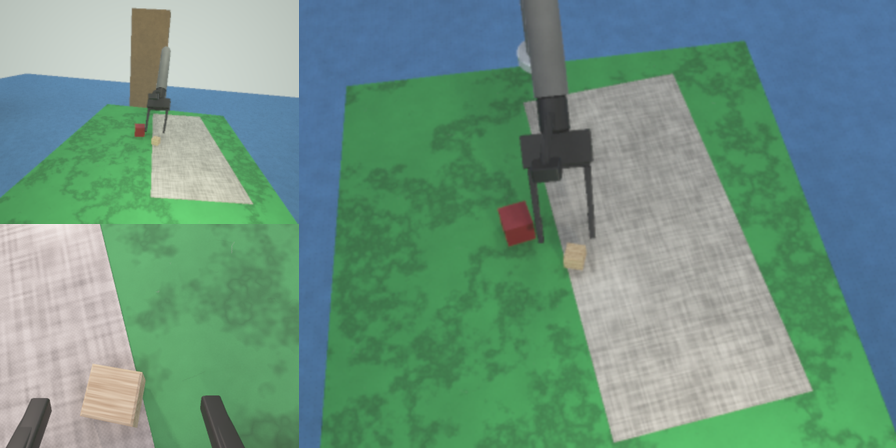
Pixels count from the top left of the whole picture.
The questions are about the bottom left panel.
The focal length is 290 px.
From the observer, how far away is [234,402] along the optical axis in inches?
7.54

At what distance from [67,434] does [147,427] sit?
0.174 feet

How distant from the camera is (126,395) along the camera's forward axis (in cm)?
16.4

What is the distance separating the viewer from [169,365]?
201mm

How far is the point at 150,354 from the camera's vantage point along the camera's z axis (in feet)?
0.67

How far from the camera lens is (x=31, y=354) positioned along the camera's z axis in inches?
8.15

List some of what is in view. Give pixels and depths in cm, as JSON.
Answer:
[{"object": "block", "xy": [114, 395], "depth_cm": 16.4}]

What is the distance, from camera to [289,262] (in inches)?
8.74

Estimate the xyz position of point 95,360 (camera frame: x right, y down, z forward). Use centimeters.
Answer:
(-3.9, 1.8, 20.3)

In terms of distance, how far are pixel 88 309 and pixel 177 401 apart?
0.308ft

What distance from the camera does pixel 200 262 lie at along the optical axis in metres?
0.23

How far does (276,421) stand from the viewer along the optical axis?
0.613 feet

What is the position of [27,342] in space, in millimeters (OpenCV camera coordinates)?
(-92, 5, 210)
